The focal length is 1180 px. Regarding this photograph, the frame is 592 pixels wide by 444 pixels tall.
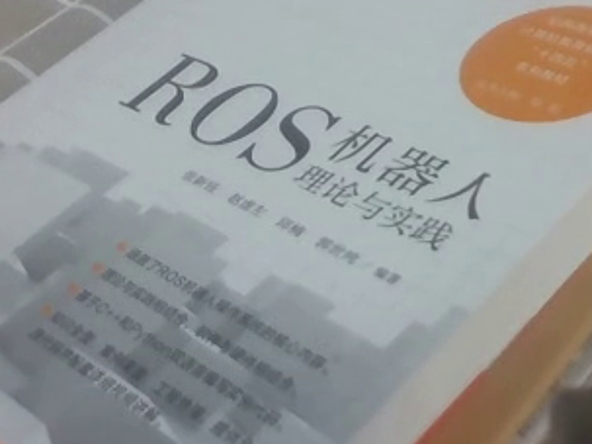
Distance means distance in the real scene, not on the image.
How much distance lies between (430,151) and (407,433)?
0.269 feet

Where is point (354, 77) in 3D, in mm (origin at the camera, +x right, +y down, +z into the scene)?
(17, -41, 337)

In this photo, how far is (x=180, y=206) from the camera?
1.032ft

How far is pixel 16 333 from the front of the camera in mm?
295

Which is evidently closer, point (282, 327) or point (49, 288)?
point (282, 327)

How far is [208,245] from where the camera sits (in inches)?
11.84

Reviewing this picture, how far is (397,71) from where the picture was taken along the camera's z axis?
335 millimetres

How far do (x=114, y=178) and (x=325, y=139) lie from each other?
0.060 meters

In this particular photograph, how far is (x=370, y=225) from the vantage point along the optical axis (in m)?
0.292

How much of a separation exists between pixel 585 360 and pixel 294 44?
0.430 feet

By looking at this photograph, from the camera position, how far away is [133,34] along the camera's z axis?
1.265ft

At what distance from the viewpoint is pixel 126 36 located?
0.386 meters

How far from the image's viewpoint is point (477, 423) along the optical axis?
27.7 centimetres

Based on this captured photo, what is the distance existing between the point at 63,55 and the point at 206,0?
0.315 ft

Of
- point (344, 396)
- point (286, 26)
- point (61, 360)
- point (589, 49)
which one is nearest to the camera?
point (344, 396)

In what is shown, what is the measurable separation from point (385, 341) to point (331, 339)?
0.013 meters

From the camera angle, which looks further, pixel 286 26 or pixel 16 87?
pixel 16 87

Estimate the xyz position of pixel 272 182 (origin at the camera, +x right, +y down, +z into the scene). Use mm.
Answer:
(-6, -10, 313)

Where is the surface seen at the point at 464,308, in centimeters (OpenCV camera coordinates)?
(3.8, 2.0, 26.6)

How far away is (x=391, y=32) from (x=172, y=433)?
0.480 feet

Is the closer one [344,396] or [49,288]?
[344,396]

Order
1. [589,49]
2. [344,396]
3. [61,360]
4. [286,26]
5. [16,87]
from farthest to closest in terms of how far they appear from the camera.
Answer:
[16,87] → [286,26] → [589,49] → [61,360] → [344,396]

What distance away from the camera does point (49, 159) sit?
346mm
